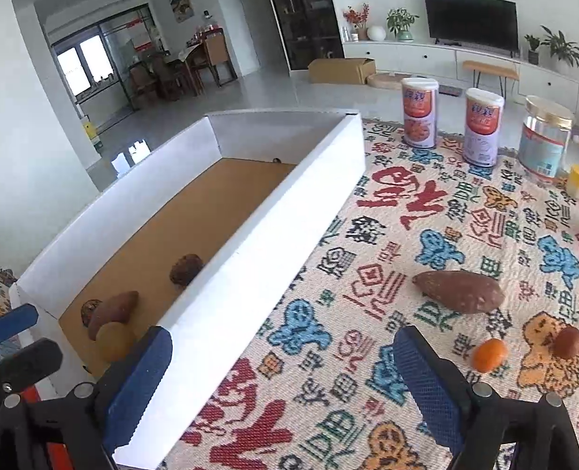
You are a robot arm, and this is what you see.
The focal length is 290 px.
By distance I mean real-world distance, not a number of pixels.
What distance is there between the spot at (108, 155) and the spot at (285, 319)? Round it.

About 338 centimeters

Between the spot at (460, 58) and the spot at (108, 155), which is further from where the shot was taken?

The spot at (108, 155)

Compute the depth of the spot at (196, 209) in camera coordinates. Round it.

About 46 centimeters

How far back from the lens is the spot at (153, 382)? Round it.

About 9 centimeters

